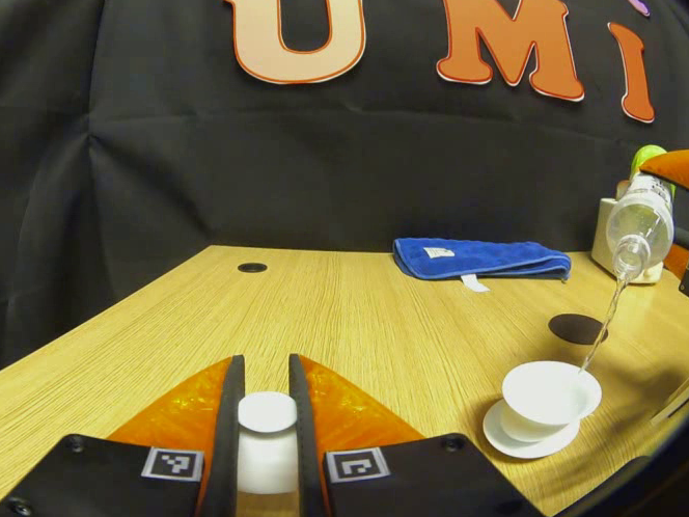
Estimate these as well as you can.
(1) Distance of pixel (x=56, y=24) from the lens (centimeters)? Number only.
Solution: 27.7
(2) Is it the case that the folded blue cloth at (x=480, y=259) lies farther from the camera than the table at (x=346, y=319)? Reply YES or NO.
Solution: YES
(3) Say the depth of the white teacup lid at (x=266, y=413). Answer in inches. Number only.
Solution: 4.1
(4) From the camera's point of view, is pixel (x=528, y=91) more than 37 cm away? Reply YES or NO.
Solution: YES
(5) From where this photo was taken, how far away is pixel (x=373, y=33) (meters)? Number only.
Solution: 0.516
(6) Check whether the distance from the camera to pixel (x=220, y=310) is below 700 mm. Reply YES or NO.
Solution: YES
